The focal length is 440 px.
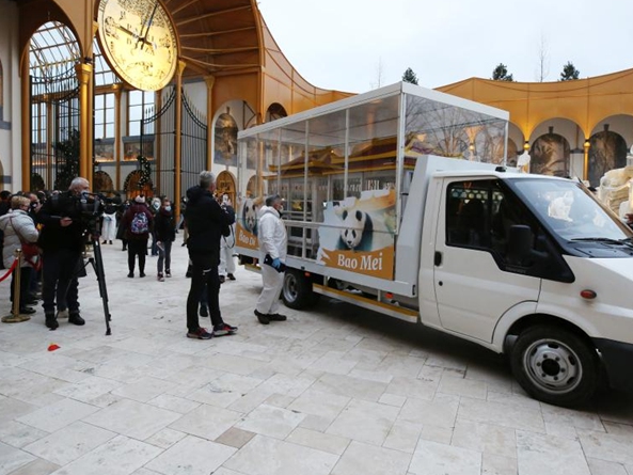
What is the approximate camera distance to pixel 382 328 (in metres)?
5.96

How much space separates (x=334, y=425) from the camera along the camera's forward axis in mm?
3233

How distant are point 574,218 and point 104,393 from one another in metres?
4.37

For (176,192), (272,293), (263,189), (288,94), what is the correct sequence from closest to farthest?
(272,293) → (263,189) → (176,192) → (288,94)

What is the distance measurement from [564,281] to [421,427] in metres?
1.60

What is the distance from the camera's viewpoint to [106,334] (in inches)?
221

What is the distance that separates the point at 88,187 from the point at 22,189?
10983 millimetres

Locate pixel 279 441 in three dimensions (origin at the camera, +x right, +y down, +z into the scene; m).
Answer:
(-0.25, 1.39, 3.03)

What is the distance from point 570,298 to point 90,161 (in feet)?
47.3

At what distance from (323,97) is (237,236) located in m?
19.4

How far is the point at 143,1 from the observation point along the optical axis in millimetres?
15192

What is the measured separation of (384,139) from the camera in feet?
17.0

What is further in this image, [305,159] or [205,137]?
[205,137]

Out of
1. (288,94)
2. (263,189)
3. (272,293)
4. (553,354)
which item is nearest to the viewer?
(553,354)

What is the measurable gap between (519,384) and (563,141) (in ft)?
88.6

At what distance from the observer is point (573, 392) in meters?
3.37

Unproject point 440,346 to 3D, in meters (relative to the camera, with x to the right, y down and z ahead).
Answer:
(1.49, 1.30, 5.15)

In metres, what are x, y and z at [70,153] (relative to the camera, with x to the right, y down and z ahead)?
(-10.05, -3.47, 19.29)

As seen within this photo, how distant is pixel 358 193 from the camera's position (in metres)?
5.48

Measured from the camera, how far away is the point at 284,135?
23.2 feet

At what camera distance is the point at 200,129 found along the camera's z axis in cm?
2100

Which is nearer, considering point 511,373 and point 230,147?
point 511,373

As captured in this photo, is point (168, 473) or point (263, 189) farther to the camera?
point (263, 189)
